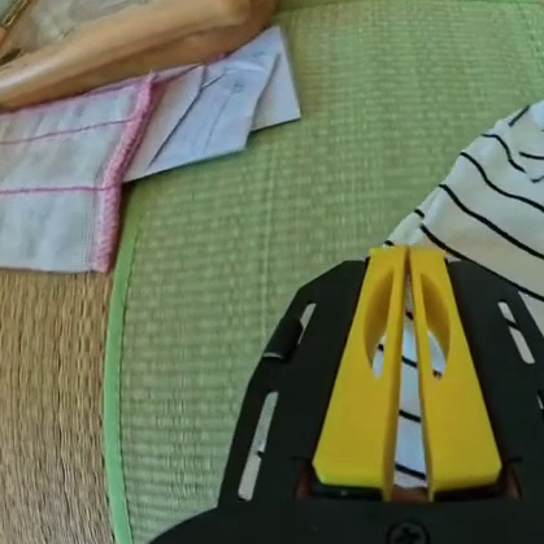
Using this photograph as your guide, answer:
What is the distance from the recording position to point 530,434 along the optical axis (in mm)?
54

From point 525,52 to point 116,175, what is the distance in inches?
12.78

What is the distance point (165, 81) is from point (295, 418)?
0.292 metres

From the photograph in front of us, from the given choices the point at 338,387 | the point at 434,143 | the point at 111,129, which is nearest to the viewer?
the point at 338,387

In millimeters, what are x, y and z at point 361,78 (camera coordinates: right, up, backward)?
(57, 141, -240)

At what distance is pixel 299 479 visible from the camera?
0.208ft

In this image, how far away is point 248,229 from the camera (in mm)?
225

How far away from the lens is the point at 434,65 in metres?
0.228

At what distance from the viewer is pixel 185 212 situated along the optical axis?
241 mm

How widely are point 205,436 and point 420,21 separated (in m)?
0.338

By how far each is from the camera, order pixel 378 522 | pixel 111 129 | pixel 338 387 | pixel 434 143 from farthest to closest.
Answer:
pixel 111 129
pixel 434 143
pixel 338 387
pixel 378 522

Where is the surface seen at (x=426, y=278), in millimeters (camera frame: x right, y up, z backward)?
(44, -2, -100)

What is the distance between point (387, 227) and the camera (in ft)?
0.657

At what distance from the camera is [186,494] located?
190 mm

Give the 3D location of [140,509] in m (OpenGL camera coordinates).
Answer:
(-0.088, -0.136, -0.194)

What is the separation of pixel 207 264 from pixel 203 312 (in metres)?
0.029

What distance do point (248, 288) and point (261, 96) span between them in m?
0.135

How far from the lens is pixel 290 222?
21.8 centimetres

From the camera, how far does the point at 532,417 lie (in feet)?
0.185

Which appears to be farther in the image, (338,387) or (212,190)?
(212,190)

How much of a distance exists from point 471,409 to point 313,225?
0.530 ft

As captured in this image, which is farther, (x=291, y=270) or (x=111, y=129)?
(x=111, y=129)

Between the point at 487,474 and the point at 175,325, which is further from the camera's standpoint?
the point at 175,325
